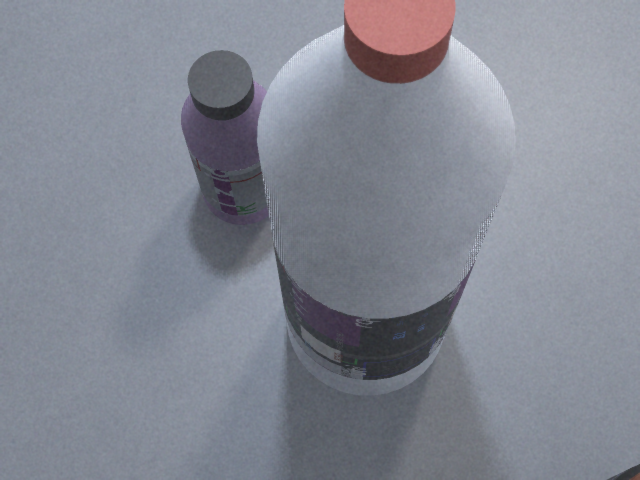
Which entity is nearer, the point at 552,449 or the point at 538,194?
the point at 552,449

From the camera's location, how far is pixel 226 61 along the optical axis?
48.0 centimetres

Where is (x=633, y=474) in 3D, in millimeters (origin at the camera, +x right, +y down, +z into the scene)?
(138, 103, 454)

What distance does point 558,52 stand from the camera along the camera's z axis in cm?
62.5

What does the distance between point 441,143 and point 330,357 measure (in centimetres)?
20.2

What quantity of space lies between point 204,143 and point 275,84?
0.507 ft

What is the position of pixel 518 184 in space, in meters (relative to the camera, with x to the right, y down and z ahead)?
(0.115, -0.032, 0.596)

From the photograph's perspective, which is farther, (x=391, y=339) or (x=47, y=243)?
(x=47, y=243)

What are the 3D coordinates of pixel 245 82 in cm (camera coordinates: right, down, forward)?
(-3.4, -7.3, 47.6)

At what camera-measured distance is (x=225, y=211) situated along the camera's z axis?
57.3 centimetres

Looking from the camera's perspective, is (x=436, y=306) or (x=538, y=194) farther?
(x=538, y=194)

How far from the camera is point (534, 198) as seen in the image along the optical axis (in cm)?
59.3

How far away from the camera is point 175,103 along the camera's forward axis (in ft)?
2.023

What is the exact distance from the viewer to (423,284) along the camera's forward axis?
0.376 metres

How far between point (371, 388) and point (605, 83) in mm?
237

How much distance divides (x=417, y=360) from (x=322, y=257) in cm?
16.5

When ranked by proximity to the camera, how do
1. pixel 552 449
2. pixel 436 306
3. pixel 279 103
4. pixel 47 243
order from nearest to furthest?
pixel 279 103, pixel 436 306, pixel 552 449, pixel 47 243

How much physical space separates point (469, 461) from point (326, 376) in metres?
0.088

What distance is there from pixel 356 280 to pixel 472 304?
0.219 metres

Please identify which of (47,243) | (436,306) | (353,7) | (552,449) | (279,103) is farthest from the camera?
(47,243)

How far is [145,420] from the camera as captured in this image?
552mm

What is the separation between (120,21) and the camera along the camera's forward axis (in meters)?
0.636

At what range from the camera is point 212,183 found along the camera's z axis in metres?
0.539
